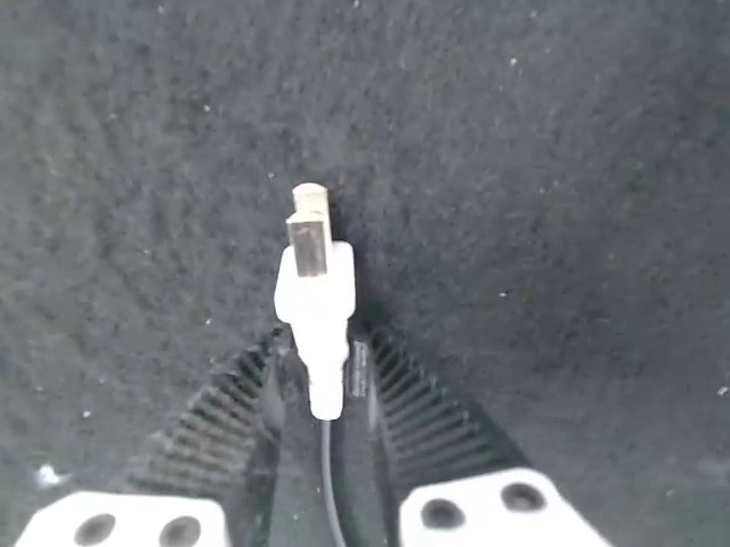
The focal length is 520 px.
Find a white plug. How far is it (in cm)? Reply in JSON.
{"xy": [315, 284], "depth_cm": 9.9}
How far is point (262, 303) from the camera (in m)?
0.112
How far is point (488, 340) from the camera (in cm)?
11.4
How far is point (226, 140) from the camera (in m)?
0.099
